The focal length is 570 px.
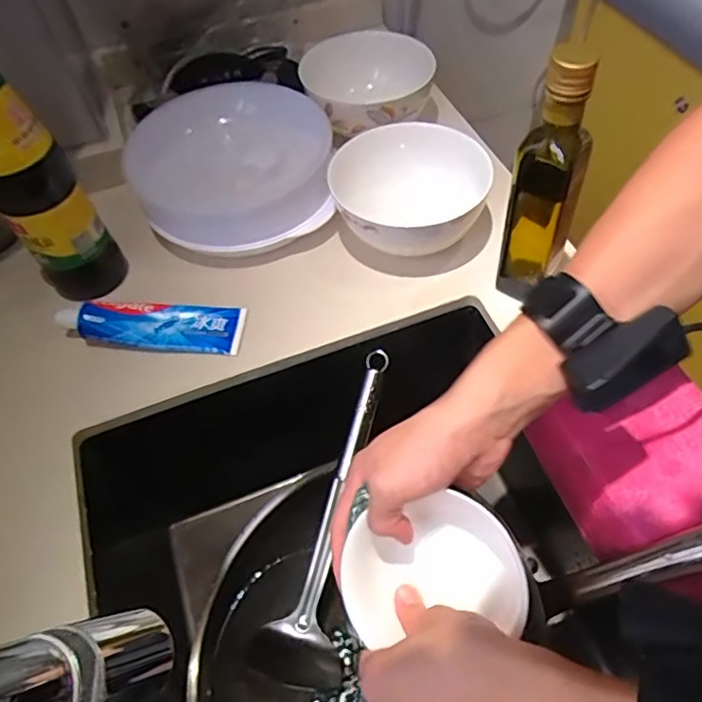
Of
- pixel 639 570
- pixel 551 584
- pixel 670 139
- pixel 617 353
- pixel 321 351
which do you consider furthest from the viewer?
pixel 321 351

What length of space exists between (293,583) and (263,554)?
0.140 ft

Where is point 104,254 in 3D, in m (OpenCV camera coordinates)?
(-0.229, -0.090, 0.560)

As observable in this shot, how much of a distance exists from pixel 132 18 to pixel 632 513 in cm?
79.3

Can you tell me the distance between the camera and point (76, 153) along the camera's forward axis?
666 mm

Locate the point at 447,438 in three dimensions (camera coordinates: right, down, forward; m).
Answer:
(0.058, 0.053, 0.340)

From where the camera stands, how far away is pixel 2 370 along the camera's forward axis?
54.1cm

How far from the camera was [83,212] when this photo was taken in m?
0.53

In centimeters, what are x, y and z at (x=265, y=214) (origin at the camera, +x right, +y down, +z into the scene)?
(-8.0, -13.0, 55.7)

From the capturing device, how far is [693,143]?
12.62 inches

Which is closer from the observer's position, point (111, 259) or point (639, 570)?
point (639, 570)

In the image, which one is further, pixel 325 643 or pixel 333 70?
pixel 333 70

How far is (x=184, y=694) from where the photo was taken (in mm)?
531

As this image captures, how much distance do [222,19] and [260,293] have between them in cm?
45.1

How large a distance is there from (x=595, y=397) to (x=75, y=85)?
2.593ft

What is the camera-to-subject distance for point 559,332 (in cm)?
33.7

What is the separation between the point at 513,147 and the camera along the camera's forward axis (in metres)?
1.12

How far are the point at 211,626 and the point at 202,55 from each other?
646 millimetres

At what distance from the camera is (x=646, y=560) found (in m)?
0.38

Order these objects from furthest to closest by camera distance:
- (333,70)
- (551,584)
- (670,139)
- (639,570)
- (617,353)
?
(333,70) > (551,584) > (639,570) > (670,139) > (617,353)

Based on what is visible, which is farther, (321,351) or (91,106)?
(91,106)

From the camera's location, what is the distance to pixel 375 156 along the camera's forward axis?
594 millimetres

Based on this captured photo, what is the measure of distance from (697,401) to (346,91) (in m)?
0.52
